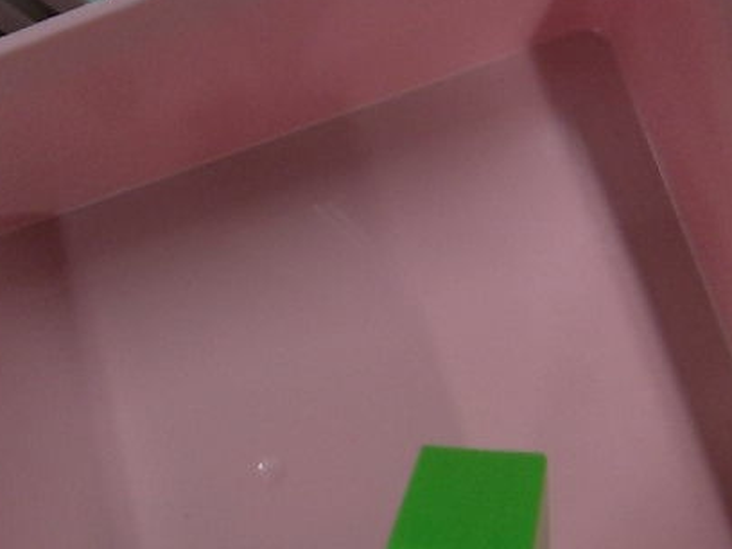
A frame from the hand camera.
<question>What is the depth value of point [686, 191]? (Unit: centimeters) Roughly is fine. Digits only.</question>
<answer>25</answer>
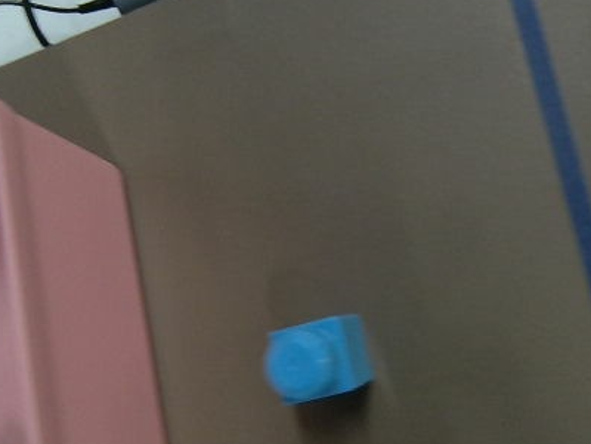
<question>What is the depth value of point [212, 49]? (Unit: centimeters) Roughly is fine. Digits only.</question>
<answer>36</answer>
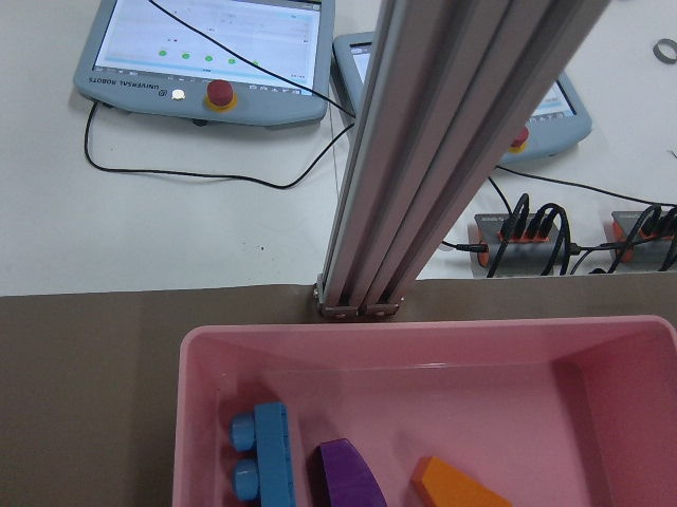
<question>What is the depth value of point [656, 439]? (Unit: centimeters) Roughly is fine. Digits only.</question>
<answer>34</answer>
